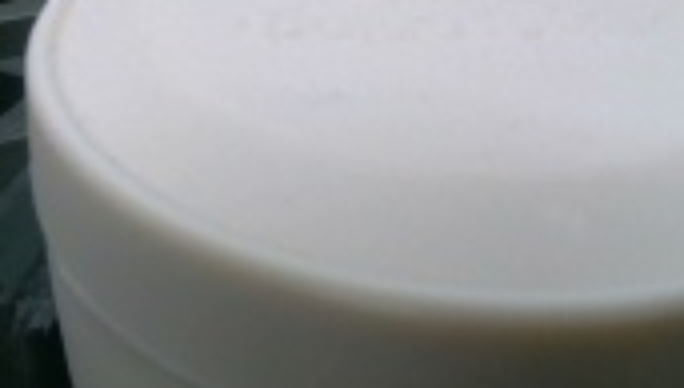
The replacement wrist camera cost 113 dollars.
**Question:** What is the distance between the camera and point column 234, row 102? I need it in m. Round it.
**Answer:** ~0.05 metres

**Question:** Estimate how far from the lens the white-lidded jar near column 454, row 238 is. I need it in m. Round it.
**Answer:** ~0.05 metres

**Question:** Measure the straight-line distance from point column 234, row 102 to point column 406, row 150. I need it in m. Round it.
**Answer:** ~0.01 metres

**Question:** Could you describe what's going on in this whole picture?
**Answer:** This is a blurry close-up of a round white object that looks like a container with a smooth lid, filling most of the view. Behind it on the left is a dark surface with some lighter greyish patches.

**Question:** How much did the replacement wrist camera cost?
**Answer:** The replacement wrist camera cost 113 dollars.

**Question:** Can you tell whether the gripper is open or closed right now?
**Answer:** No gripper fingers are clearly visible in this view, so I can't tell whether it is open or closed.

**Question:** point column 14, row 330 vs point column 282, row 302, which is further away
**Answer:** point column 14, row 330

